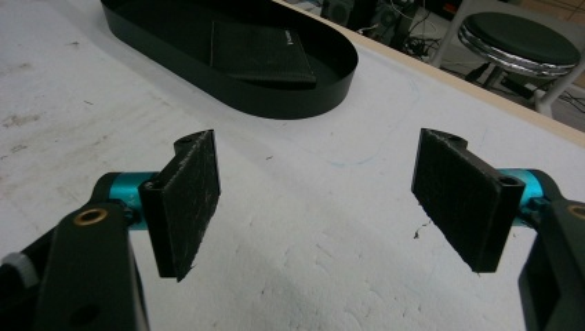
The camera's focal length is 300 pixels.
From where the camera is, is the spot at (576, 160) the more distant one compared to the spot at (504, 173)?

yes

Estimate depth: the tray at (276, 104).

The tray at (276, 104) sits about 24.4 cm away.

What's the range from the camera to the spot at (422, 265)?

18.2 cm, roughly.

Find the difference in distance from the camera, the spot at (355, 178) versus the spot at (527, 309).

Just about 15.3 cm.

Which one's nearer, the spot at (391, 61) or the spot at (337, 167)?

Pretty sure it's the spot at (337, 167).

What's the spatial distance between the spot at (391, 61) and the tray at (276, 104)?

18.9 cm or so.

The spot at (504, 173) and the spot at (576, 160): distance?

Estimated: 28.1 cm.

